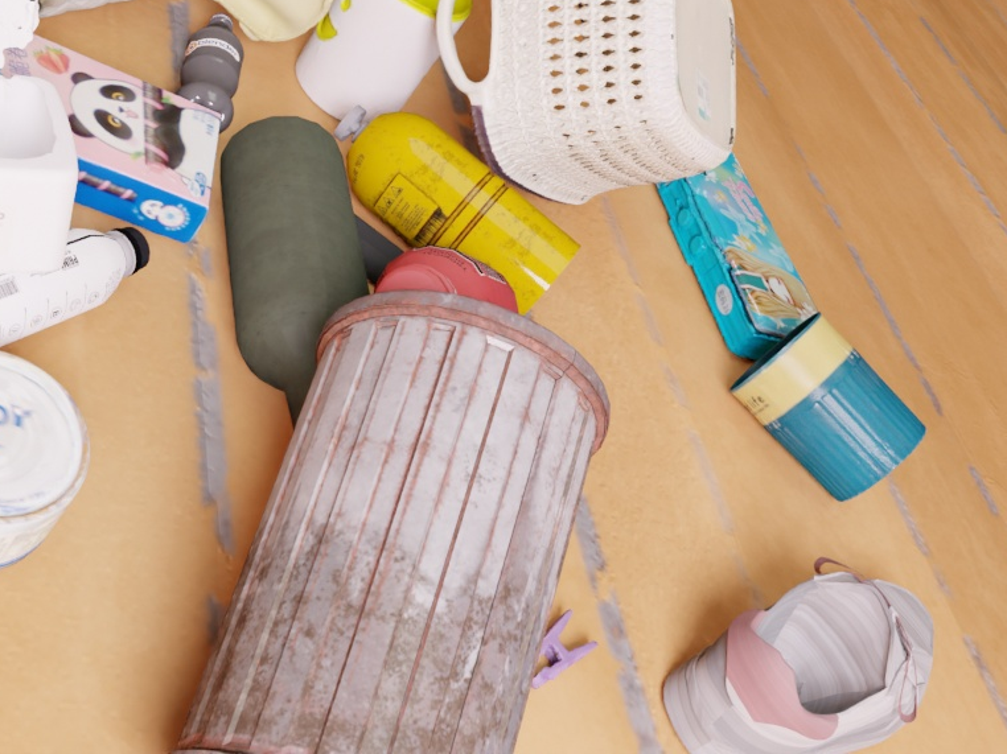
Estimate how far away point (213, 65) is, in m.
0.736
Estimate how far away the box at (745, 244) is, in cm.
96.8
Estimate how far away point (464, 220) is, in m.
0.726
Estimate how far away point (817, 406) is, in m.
0.805
